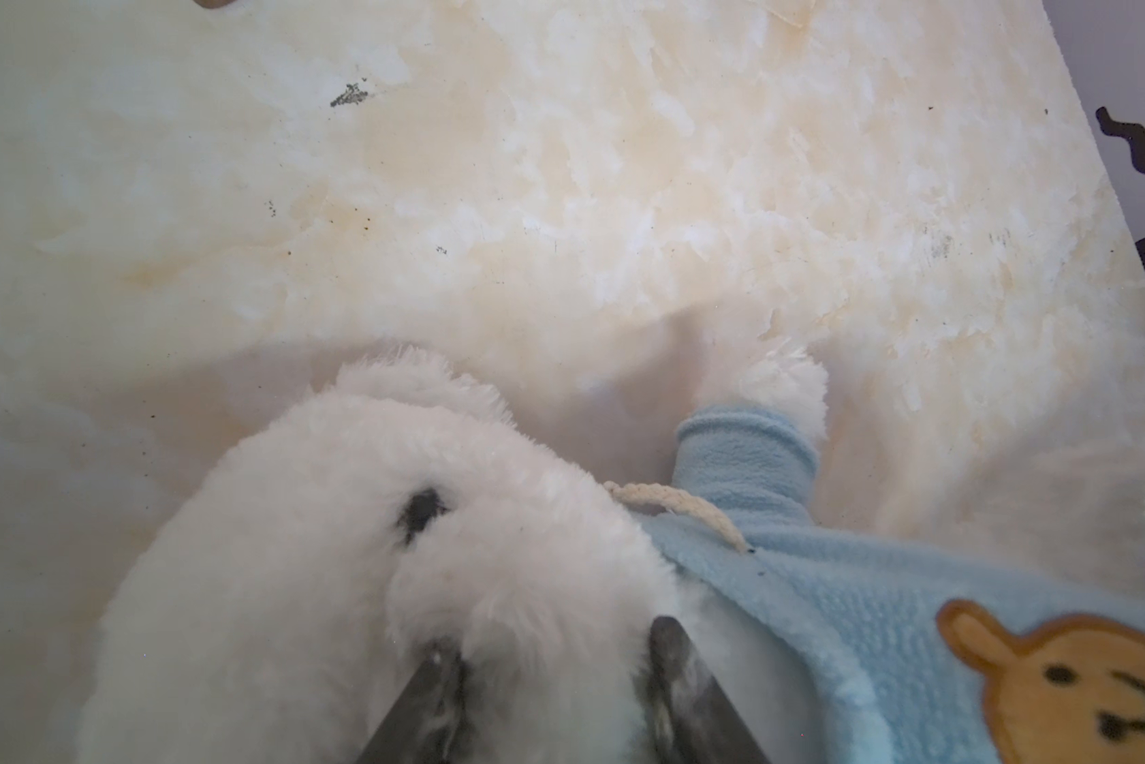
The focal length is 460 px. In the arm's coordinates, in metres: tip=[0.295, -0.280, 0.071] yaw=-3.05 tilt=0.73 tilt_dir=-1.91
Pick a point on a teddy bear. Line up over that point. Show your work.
Teddy bear: pixel (319, 530)
Going straight down, the gripper lands at: (552, 653)
Error right in the picture ≈ -0.045 m
Error up in the picture ≈ 0.024 m
Picture right, in the arm's axes = (cos(yaw), sin(yaw)) = (cos(-3.05), sin(-3.05)) = (-0.996, -0.091)
Picture up, in the arm's axes = (-sin(yaw), cos(yaw)) = (0.091, -0.996)
Move = error right × picture right + error up × picture up = -0.045 × (-0.996, -0.091) + 0.024 × (0.091, -0.996) = (0.047, -0.020) m
New position = tip + move = (0.295, -0.280) + (0.047, -0.020) = (0.342, -0.300) m
Length of the move = √(0.047² + (-0.020)²) = 0.051 m
Lined up before moving (within 0.02 m)? 0.051 ≥ 0.02, so no
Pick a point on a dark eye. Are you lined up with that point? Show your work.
Dark eye: pixel (421, 510)
Going straight down, the gripper lands at: (552, 653)
Error right in the picture ≈ -0.027 m
Error up in the picture ≈ 0.028 m
Picture right, in the arm's axes = (cos(yaw), sin(yaw)) = (cos(-3.05), sin(-3.05)) = (-0.996, -0.091)
Picture up, in the arm's axes = (-sin(yaw), cos(yaw)) = (0.091, -0.996)
Move = error right × picture right + error up × picture up = -0.027 × (-0.996, -0.091) + 0.028 × (0.091, -0.996) = (0.029, -0.025) m
New position = tip + move = (0.295, -0.280) + (0.029, -0.025) = (0.324, -0.305) m
Length of the move = √(0.029² + (-0.025)²) = 0.038 m
Lined up (within 0.02 m)? 0.038 ≥ 0.02, so no
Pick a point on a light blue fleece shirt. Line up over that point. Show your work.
Light blue fleece shirt: pixel (887, 602)
Going straight down, the gripper lands at: (552, 653)
Error right in the picture ≈ 0.066 m
Error up in the picture ≈ 0.009 m
Picture right, in the arm's axes = (cos(yaw), sin(yaw)) = (cos(-3.05), sin(-3.05)) = (-0.996, -0.091)
Picture up, in the arm's axes = (-sin(yaw), cos(yaw)) = (0.091, -0.996)
Move = error right × picture right + error up × picture up = 0.066 × (-0.996, -0.091) + 0.009 × (0.091, -0.996) = (-0.065, -0.015) m
New position = tip + move = (0.295, -0.280) + (-0.065, -0.015) = (0.230, -0.295) m
Length of the move = √((-0.065)² + (-0.015)²) = 0.067 m
Lined up before moving (within 0.02 m)? 0.067 ≥ 0.02, so no
